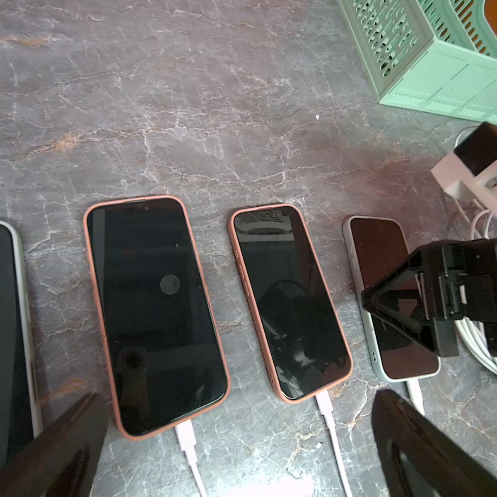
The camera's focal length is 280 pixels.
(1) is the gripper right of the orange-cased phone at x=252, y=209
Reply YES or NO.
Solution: NO
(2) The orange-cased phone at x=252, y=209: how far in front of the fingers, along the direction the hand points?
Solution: 17.4 centimetres
